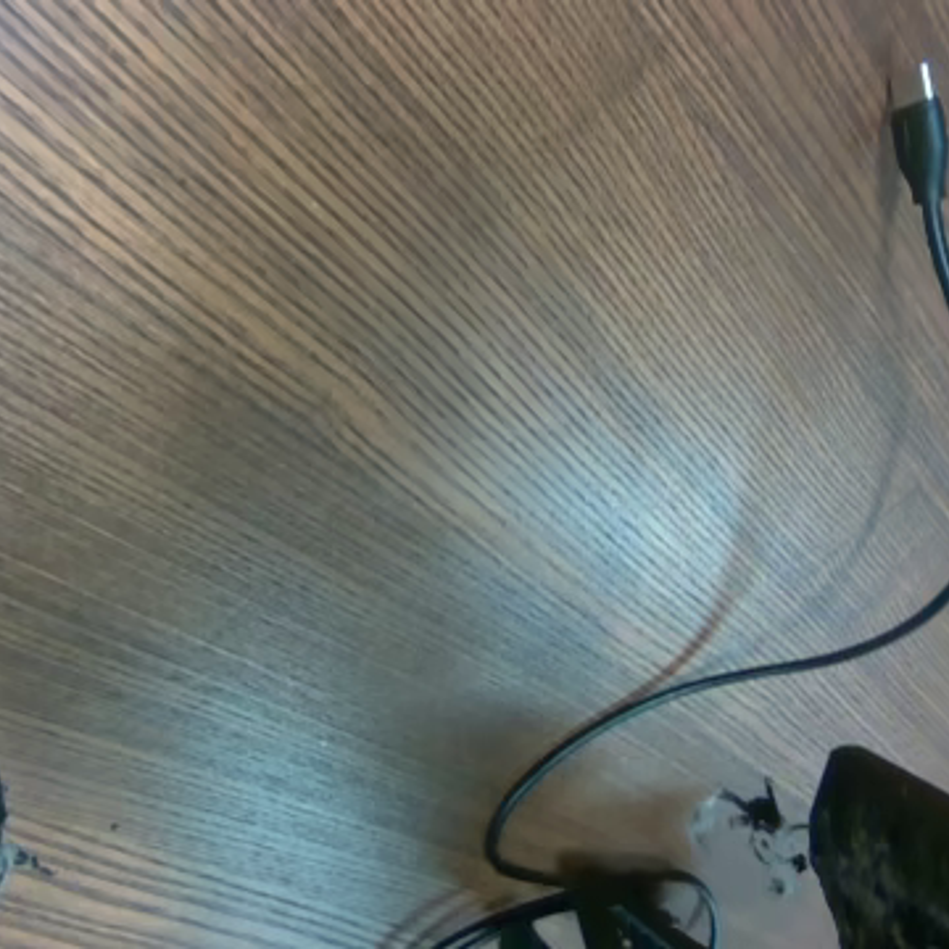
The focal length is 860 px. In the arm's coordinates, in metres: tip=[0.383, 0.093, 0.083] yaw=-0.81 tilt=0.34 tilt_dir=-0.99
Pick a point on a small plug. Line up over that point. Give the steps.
Small plug: at (918, 106)
Spot straight below the gripper: (259, 419)
Error right in the image ≈ 0.150 m
Error up in the image ≈ 0.057 m
Image right, in the arm's axes = (cos(yaw), sin(yaw)) = (cos(-0.81), sin(-0.81)) = (0.689, -0.724)
Image up, in the arm's axes = (-sin(yaw), cos(yaw)) = (0.724, 0.689)
Move = error right × image right + error up × image up = 0.150 × (0.689, -0.724) + 0.057 × (0.724, 0.689) = (0.145, -0.069) m
Goal = tip + move = (0.383, 0.093) + (0.145, -0.069) = (0.528, 0.024) m
Length of the move = √(0.145² + (-0.069)²) = 0.161 m
Lined up to begin with (within 0.02 m)? 0.161 ≥ 0.02, so no
